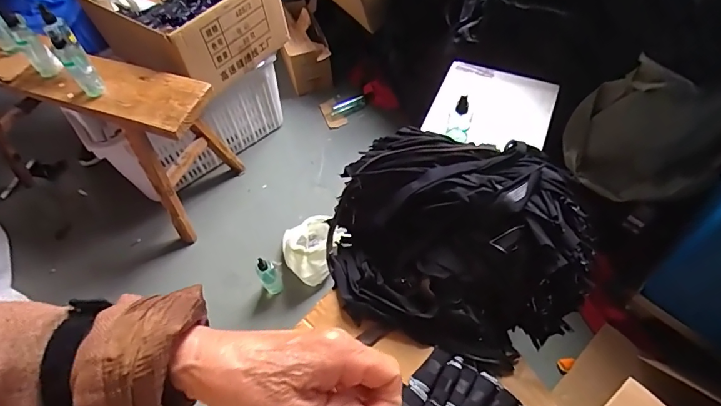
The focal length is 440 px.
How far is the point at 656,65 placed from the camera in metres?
0.943

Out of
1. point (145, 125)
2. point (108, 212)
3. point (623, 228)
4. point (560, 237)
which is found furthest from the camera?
point (108, 212)

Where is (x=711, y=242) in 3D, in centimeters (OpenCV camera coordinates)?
(73.4, 8.3, 91.1)

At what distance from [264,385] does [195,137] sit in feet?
4.139

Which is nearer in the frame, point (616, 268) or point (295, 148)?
point (616, 268)

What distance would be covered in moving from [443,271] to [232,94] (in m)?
0.980

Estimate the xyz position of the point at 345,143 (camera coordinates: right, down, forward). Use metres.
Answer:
(-0.059, -0.230, 1.679)

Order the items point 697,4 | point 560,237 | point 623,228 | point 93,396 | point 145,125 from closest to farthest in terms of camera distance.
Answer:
point 93,396, point 560,237, point 697,4, point 145,125, point 623,228

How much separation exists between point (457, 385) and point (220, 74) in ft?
3.465

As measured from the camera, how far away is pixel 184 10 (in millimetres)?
1358

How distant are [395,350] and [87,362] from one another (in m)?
0.608

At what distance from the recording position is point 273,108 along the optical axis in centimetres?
162.4

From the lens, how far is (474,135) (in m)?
1.011

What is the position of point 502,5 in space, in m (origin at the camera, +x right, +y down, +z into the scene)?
(0.371, -0.515, 1.140)

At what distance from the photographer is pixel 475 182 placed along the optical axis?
2.529 feet

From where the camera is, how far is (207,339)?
247mm

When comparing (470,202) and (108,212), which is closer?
(470,202)

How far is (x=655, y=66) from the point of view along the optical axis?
0.944 m

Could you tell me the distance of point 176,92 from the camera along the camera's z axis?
1.138 m

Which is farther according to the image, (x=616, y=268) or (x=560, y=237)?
(x=616, y=268)

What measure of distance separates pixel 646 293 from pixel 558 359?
28.2cm

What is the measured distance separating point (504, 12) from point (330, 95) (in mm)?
805

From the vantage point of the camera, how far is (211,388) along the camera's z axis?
0.744 ft
